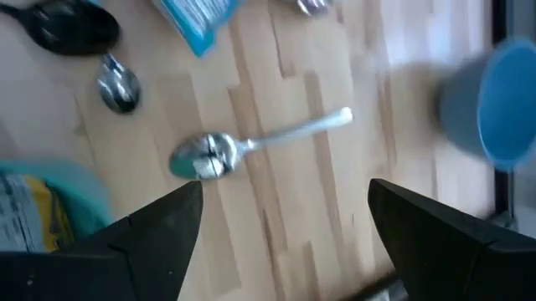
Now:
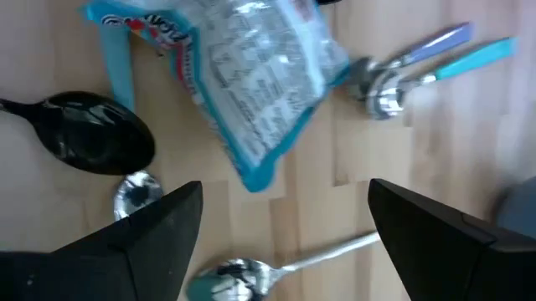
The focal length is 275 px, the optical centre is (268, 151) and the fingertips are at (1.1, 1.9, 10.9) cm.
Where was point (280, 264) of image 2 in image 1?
[245, 138]
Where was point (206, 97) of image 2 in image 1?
out of view
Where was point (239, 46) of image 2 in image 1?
out of view
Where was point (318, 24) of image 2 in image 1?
out of view
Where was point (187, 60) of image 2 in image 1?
out of view
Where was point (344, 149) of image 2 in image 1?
[286, 44]
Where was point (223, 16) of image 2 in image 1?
out of view
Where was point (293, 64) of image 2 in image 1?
out of view
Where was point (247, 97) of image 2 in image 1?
out of view
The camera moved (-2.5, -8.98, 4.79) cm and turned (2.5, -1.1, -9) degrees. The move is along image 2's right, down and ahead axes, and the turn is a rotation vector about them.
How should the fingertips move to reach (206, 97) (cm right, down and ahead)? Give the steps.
Match in image 1: out of view, so can't triangulate
Depth ≈ 13.5 cm
Right of the camera = (x − centre x) × depth / focal length = (206 − 268) × 13.5 / 275 = -3.0 cm
Down from the camera = (y − centre y) × depth / focal length = (97 − 151) × 13.5 / 275 = -2.7 cm
Offset = (right, down, depth) − fingertips = (-3.0, -2.7, 13.5) − (1.1, 1.9, 10.9) = (-4.1, -4.6, 2.6) cm
Between the fingers? no
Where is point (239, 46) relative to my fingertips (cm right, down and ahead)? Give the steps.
Match in image 1: out of view, so can't triangulate
Depth ≈ 12.7 cm
Right of the camera = (x − centre x) × depth / focal length = (239 − 268) × 12.7 / 275 = -1.3 cm
Down from the camera = (y − centre y) × depth / focal length = (46 − 151) × 12.7 / 275 = -4.8 cm
Offset = (right, down, depth) − fingertips = (-1.3, -4.8, 12.7) − (1.1, 1.9, 10.9) = (-2.4, -6.7, 1.8) cm
Between the fingers? no
